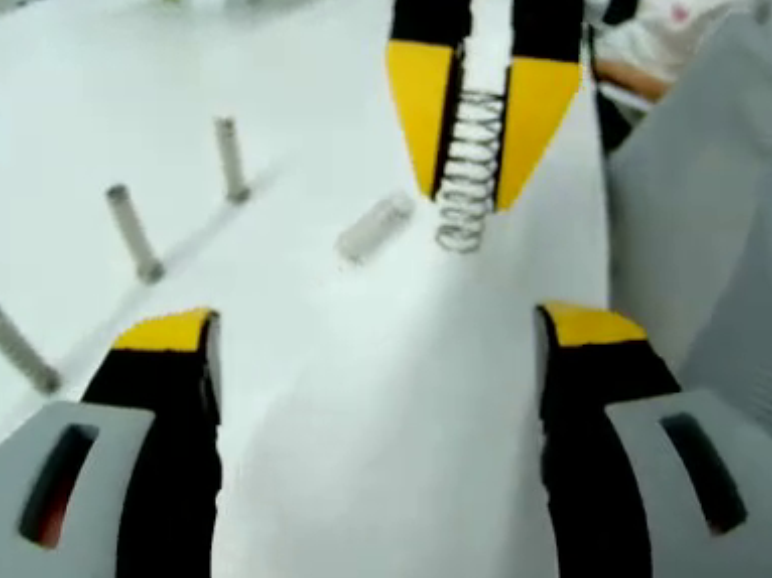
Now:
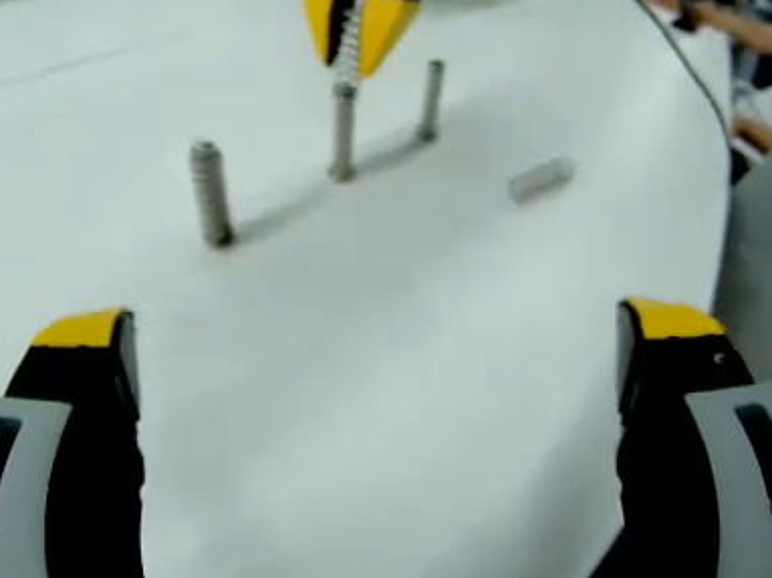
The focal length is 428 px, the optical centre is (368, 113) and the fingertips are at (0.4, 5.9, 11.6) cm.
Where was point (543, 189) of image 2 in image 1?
[381, 237]
